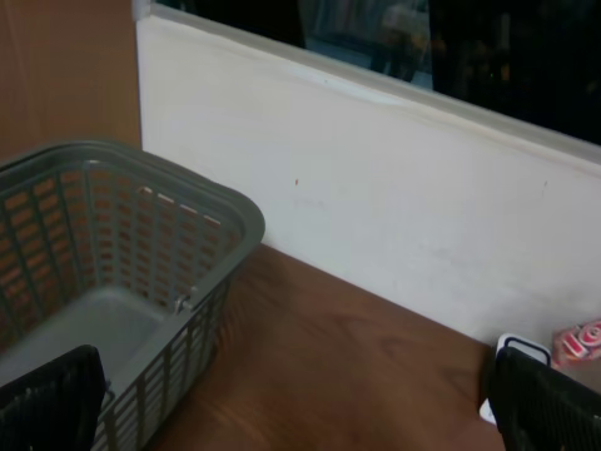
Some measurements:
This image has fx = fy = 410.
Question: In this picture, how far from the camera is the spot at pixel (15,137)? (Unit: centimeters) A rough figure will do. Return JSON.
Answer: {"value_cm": 57}

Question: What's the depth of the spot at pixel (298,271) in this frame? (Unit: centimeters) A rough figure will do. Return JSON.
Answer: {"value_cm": 80}

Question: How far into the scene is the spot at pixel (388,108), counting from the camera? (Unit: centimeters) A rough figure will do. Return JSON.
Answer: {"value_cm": 60}

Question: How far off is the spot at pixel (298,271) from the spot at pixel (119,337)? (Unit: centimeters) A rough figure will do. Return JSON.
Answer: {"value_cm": 34}

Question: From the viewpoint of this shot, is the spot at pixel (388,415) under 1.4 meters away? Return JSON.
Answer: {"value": true}

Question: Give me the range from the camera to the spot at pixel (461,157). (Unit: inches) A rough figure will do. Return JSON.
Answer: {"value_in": 23}

